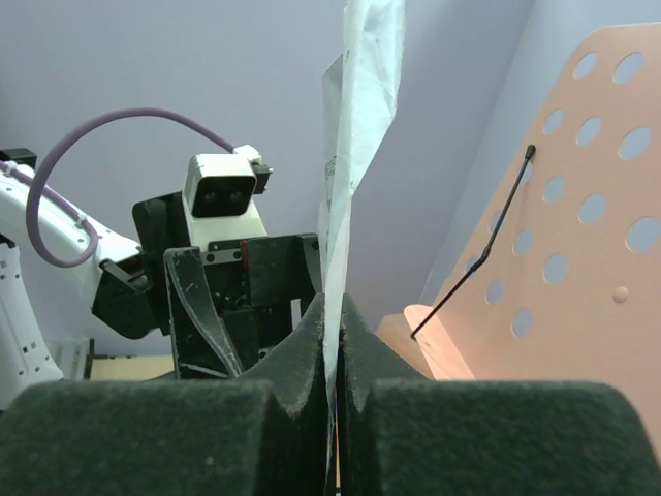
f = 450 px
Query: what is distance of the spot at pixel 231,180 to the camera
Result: 12.0in
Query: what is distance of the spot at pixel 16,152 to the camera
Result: 19.2in
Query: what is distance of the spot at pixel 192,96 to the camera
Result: 29.7in
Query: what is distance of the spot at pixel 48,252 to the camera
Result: 16.9in
